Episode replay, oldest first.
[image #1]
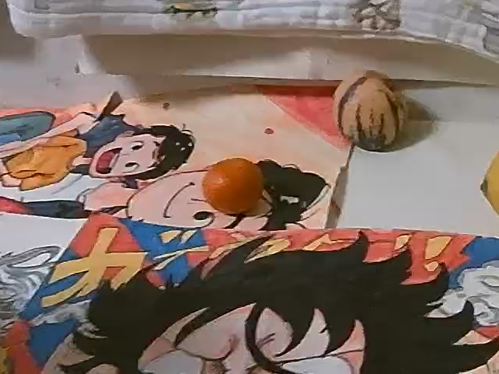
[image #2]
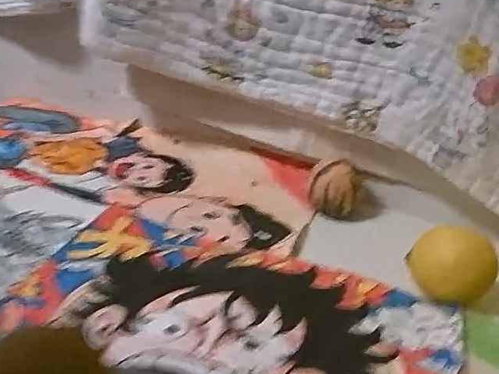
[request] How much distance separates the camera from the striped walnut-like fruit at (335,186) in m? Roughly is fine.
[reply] roughly 0.48 m
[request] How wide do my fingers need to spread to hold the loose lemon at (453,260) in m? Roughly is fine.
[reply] roughly 0.06 m
